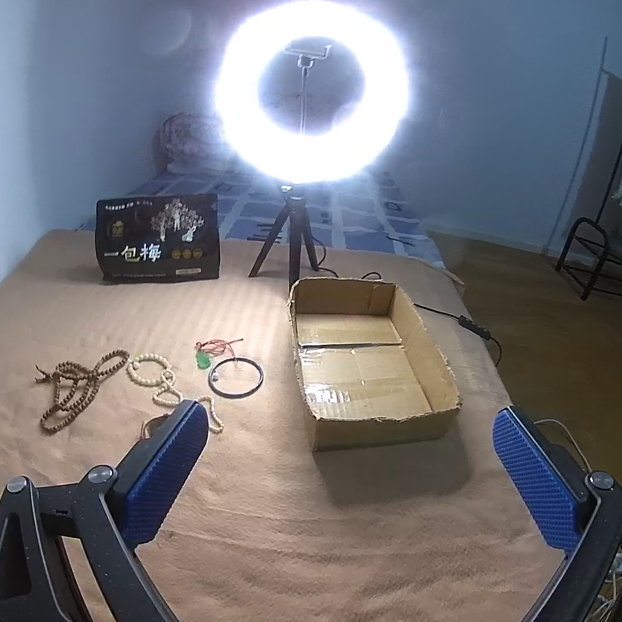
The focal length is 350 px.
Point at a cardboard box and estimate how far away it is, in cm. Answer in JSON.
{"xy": [374, 377], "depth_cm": 44.7}
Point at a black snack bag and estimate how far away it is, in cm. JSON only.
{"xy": [165, 238], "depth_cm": 53.6}
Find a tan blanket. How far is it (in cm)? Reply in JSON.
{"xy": [277, 541], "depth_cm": 25.6}
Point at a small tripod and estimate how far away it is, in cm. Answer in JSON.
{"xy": [293, 213], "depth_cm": 54.0}
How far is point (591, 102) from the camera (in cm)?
142.7
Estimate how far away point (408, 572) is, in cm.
24.4
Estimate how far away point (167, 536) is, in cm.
23.2
